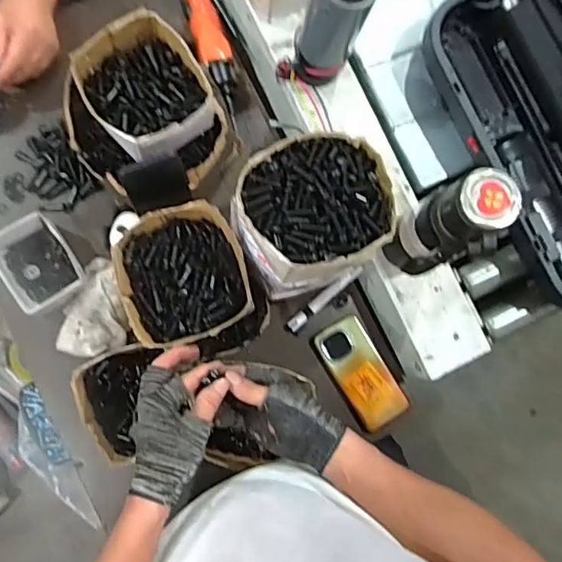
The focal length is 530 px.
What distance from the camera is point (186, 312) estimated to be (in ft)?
2.135

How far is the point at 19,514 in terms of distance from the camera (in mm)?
1312

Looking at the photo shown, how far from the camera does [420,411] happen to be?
60.29 inches

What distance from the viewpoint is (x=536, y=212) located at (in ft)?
2.481

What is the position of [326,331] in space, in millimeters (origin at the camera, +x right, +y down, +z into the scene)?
(68, 77, 798)

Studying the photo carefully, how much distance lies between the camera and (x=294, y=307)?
31.33 inches

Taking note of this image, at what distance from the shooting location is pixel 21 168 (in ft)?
2.536

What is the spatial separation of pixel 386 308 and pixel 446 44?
1.284ft

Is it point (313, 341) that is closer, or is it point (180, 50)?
point (180, 50)

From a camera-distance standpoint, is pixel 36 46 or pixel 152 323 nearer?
pixel 152 323

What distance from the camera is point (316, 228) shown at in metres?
0.547

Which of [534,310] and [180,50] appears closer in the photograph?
[180,50]

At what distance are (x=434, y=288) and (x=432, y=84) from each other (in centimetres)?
30.0

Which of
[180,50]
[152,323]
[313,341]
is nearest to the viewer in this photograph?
[152,323]

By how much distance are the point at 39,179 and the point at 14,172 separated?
1.54 inches

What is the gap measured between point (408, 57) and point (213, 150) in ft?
1.072

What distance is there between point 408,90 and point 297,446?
0.551 m

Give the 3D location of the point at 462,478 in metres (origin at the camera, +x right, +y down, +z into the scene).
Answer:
(0.520, 0.565, 1.519)

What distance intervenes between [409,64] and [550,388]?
4.058 ft

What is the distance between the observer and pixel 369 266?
0.787m

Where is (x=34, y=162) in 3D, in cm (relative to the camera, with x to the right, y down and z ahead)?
(-36.4, -17.4, 77.2)

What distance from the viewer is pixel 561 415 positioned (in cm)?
167.2

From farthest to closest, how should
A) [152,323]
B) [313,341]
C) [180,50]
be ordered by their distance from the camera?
[313,341], [180,50], [152,323]
